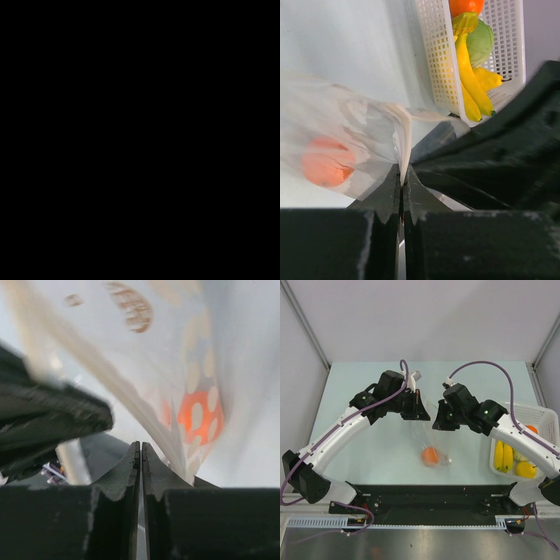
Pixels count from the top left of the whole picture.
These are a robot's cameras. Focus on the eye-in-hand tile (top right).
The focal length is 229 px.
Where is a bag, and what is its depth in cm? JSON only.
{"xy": [286, 111], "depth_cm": 31.9}
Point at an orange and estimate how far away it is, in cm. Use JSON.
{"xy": [326, 161], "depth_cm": 32.8}
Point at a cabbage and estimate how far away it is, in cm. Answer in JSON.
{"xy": [481, 40], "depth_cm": 45.5}
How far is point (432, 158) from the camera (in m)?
0.170
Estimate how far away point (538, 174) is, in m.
0.127
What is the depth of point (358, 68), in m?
0.391
